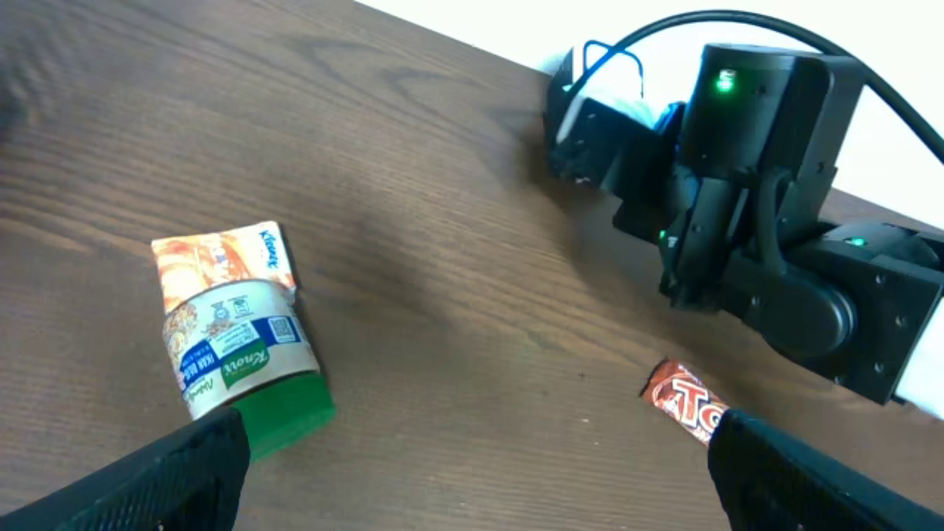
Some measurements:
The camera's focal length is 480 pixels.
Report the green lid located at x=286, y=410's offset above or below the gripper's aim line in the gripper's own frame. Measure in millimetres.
down by 98
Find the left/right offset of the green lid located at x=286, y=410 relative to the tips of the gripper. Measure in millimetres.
left by 94
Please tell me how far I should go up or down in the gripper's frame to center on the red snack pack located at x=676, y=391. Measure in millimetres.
down by 195
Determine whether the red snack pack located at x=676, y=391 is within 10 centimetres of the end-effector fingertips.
no
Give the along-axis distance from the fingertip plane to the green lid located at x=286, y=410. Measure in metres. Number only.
0.111
